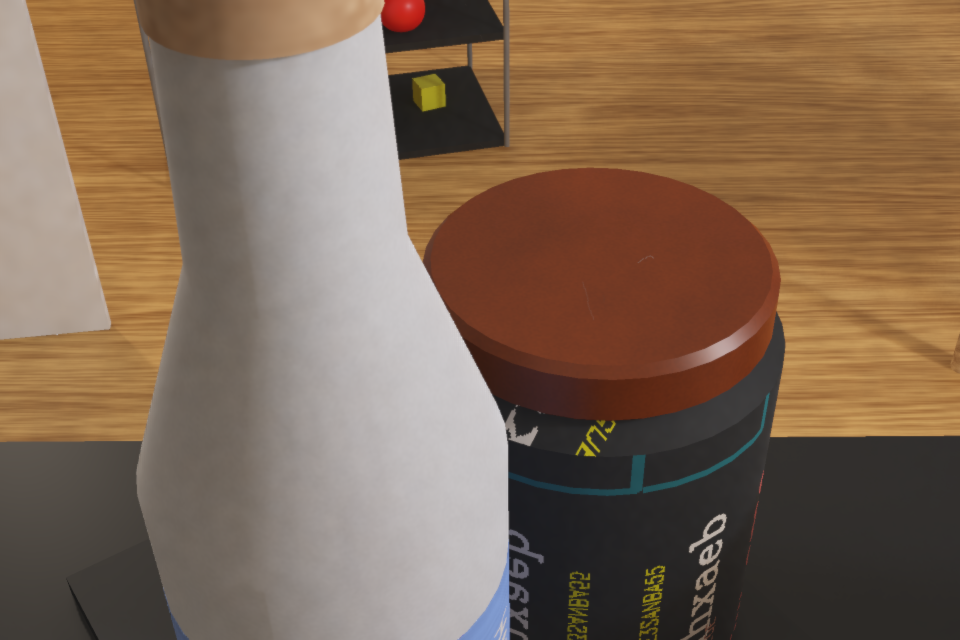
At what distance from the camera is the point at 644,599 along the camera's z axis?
0.277 meters

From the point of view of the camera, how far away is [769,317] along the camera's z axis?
25.3 centimetres

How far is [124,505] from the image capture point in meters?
0.374

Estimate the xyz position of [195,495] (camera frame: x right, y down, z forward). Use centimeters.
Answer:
(-4.1, 2.5, 17.2)

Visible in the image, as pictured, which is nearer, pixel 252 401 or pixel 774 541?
pixel 252 401

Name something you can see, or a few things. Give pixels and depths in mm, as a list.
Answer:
- jar [620, 393]: 241 mm

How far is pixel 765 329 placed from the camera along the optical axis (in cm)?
25.4

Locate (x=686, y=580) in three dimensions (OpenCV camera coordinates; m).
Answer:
(0.048, 0.061, 0.278)

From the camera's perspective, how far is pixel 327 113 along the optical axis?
14.4 cm

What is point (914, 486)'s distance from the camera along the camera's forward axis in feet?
1.227

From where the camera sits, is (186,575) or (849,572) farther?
(849,572)

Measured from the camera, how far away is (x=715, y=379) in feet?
0.809

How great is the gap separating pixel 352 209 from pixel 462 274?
111 millimetres

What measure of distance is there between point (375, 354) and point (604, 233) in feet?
0.399

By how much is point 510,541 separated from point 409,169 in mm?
1635

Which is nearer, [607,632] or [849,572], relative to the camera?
[607,632]

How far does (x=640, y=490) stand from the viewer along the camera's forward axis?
0.832 feet
